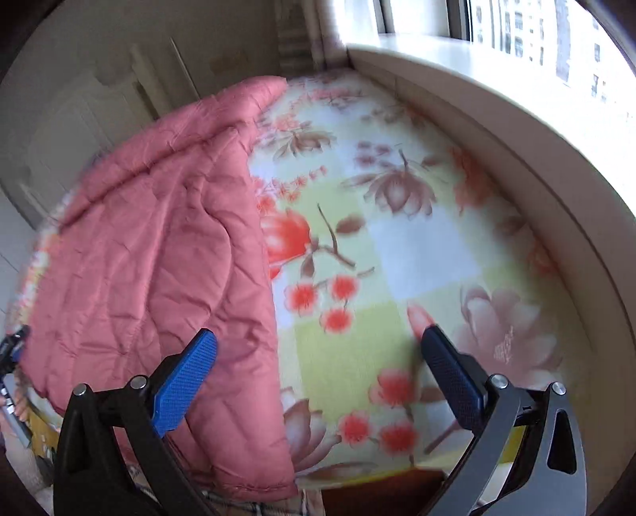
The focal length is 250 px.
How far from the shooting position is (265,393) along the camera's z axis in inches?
4.02

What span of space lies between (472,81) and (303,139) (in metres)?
0.182

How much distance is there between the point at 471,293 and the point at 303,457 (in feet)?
0.390

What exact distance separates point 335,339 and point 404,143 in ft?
0.610

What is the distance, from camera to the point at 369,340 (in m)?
0.115

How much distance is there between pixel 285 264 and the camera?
15.2cm

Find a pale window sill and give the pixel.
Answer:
(516, 131)

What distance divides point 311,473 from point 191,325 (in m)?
0.099

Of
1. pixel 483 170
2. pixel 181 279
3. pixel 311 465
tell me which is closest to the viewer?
pixel 311 465

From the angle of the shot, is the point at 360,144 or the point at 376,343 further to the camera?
the point at 360,144

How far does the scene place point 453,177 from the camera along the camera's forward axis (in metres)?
0.165

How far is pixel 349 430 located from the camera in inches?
3.65

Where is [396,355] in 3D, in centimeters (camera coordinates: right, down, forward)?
(3.6, 4.5, 10.8)

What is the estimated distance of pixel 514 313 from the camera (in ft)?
0.327

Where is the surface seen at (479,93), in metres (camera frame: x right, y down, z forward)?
(0.129, -0.136, 0.130)

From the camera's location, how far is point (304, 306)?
134 millimetres

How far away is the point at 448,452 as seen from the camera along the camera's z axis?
0.074 metres

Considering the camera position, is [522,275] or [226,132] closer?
[522,275]
